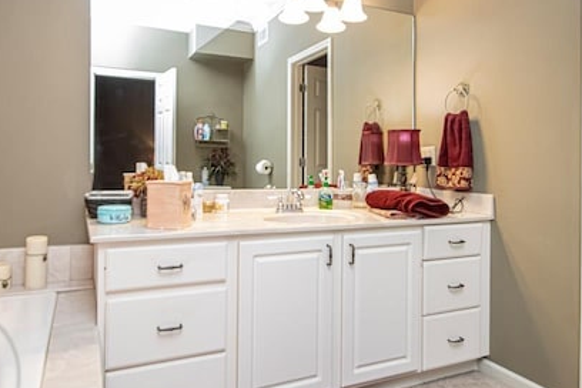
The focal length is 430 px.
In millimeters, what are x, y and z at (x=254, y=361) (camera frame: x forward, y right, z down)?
(1751, -148, 649)

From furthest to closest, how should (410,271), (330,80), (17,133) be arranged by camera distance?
(330,80), (410,271), (17,133)

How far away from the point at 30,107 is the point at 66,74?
20 centimetres

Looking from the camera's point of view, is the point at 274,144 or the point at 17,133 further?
the point at 274,144

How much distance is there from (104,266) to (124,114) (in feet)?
2.58

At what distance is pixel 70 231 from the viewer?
6.12 feet

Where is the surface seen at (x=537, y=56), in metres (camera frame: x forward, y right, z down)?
(2.02, 1.12, -0.64)

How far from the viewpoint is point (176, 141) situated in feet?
6.78

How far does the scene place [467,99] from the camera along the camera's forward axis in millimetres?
2380

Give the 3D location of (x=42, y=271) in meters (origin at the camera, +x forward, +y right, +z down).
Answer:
(1.75, -1.03, 0.32)

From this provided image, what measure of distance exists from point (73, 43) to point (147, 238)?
0.99 metres

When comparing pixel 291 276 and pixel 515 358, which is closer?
pixel 291 276

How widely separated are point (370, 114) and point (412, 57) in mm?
468

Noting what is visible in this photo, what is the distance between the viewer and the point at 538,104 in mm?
2029

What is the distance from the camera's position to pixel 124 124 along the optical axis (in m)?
1.94

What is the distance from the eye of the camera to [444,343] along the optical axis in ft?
7.29

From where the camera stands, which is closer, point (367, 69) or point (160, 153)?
point (160, 153)

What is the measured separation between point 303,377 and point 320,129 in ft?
4.27

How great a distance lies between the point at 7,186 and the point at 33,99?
1.25ft

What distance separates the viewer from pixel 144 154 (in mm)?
2005

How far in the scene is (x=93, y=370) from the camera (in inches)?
46.8

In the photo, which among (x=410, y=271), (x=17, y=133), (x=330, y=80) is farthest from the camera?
(x=330, y=80)

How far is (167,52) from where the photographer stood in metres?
2.02
